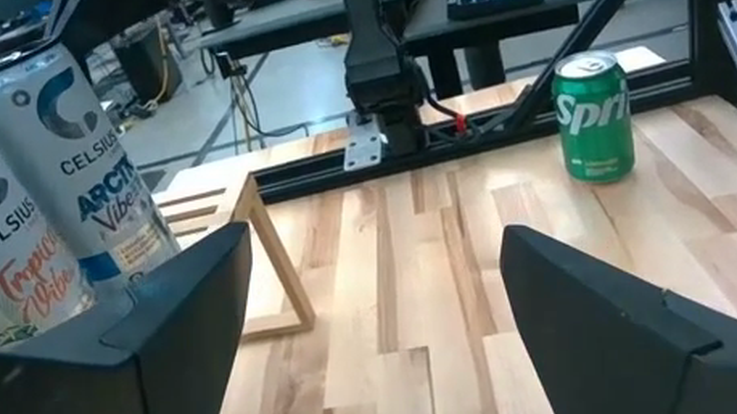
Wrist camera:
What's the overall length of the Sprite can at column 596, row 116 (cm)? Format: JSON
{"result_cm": 13.2}
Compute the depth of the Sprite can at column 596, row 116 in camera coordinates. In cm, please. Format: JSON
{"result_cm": 49.1}
